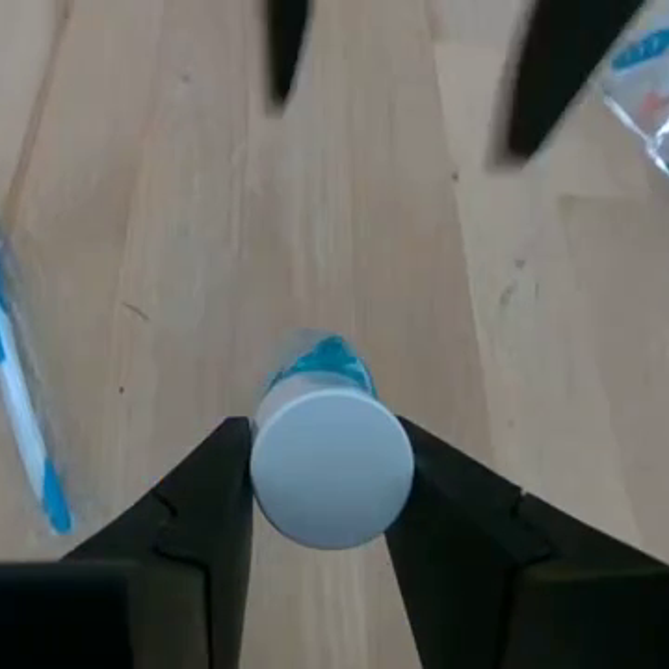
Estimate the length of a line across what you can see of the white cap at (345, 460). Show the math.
True span ≈ 2.3 cm
Endpoints: (251, 460), (413, 460)
Span in the image = 413 - 251 = 162 px
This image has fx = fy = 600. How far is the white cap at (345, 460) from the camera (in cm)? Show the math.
Depth = focal length × true span / span in the image = 600 × 2.3 / 162 = 8.5 cm
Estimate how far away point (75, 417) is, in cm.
21.0
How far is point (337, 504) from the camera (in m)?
0.09
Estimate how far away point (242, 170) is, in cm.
26.5
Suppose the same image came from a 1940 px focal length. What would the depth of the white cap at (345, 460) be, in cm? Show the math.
Depth = focal length × true span / span in the image = 1940 × 2.3 / 162 = 27.5 cm
